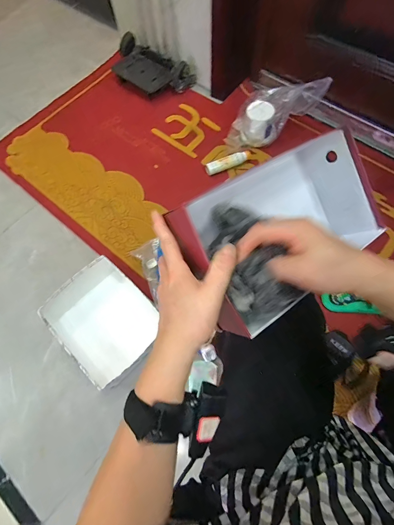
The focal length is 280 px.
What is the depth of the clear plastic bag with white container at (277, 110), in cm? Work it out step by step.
Opposite edges: (237, 151), (319, 79)
Physical span ≈ 41.4 cm
Span in the image = √((319 − 237)² + (151 − 79)²) = 109 px
Distance = focal length × physical span / span in the image = 280 × 41.4 / 109 = 106.3 cm
